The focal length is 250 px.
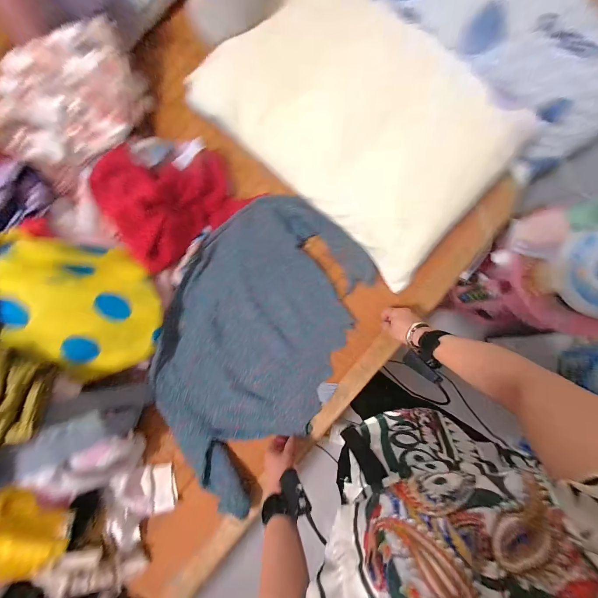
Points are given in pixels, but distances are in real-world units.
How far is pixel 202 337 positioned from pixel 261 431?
267mm

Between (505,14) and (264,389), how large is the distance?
89.6 centimetres

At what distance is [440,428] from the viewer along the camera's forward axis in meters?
0.419

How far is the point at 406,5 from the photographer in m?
0.529

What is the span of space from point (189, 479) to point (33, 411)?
1.123 ft

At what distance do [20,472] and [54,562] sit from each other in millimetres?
207

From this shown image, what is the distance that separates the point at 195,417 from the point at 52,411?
259 mm

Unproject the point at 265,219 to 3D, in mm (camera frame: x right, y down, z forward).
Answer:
(-81, -192, 607)

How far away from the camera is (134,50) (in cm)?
58.8

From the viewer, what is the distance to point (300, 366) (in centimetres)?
61.3

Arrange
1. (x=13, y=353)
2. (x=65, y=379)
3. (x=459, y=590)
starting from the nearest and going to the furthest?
(x=459, y=590) → (x=13, y=353) → (x=65, y=379)

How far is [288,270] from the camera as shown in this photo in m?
0.616

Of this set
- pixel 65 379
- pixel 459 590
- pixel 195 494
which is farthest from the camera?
pixel 195 494

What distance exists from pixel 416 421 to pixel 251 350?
0.379 meters

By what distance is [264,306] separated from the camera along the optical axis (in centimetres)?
62.4

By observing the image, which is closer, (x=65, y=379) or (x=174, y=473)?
(x=65, y=379)

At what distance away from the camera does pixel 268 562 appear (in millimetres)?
383

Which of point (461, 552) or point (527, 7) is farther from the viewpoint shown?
point (527, 7)

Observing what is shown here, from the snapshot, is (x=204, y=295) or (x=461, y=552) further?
(x=204, y=295)

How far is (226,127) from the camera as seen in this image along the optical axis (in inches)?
23.11

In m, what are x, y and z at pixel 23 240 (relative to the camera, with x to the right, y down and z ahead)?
(-0.513, -0.109, 0.469)

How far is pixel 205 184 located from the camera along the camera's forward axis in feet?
2.021

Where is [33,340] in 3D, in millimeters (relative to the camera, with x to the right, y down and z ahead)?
(-460, 72, 436)
